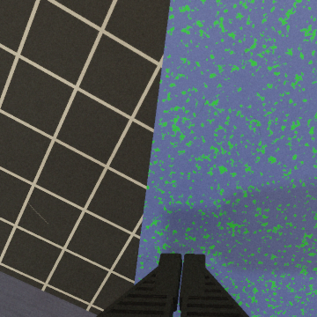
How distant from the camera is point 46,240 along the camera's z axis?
0.16 m

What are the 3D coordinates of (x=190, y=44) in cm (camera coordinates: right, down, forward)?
(1.2, -4.2, 11.9)

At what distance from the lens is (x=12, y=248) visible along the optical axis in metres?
0.16

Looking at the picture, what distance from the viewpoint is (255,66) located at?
118 mm

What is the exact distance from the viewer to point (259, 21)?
0.371ft

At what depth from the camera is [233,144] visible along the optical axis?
0.13 metres

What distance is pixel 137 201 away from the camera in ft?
0.48

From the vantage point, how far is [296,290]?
0.492ft

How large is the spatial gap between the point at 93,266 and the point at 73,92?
0.08 metres

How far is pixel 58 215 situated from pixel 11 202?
21 mm

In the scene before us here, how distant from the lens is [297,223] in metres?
0.14

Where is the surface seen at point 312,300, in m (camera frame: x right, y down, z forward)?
(0.074, 0.069, 0.150)

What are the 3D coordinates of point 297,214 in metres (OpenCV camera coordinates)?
(0.060, 0.024, 0.136)

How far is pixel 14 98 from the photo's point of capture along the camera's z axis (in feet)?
0.45
